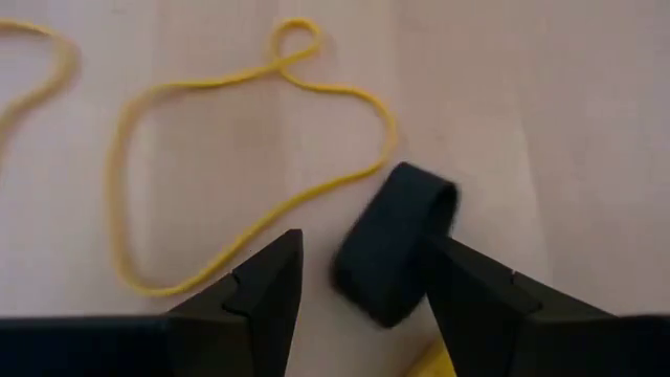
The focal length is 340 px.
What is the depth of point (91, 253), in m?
0.117
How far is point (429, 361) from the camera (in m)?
0.112
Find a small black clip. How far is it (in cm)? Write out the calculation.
Location: (396, 243)
Edges: (359, 308), (438, 176)
Size in the image = sqrt((438 - 359)^2 + (308 - 176)^2) = 154 px
Actual size ≈ 5.1 cm
Depth = focal length * actual size / size in the image = 340 * 5.1 / 154 = 11.3 cm
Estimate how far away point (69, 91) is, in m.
0.129
